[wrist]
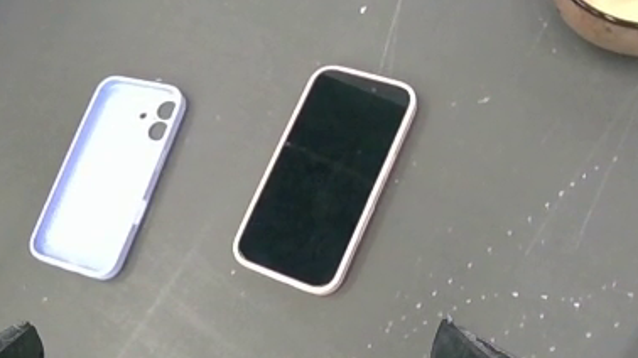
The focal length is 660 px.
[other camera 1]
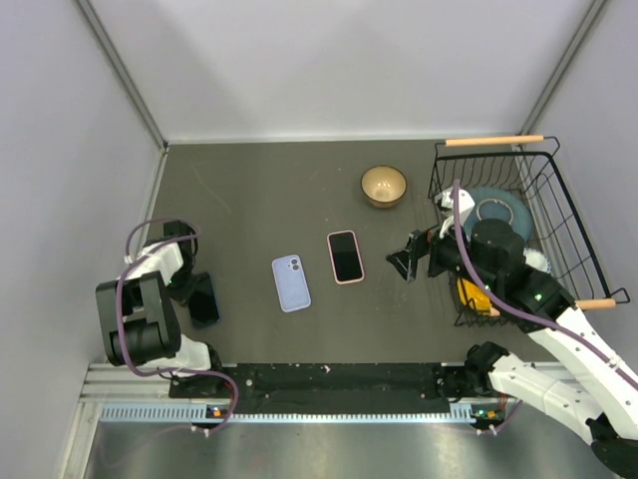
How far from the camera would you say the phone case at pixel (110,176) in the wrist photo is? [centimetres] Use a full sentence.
As far as I can tell, the phone case at pixel (110,176) in the wrist photo is 48.9 centimetres from the camera.
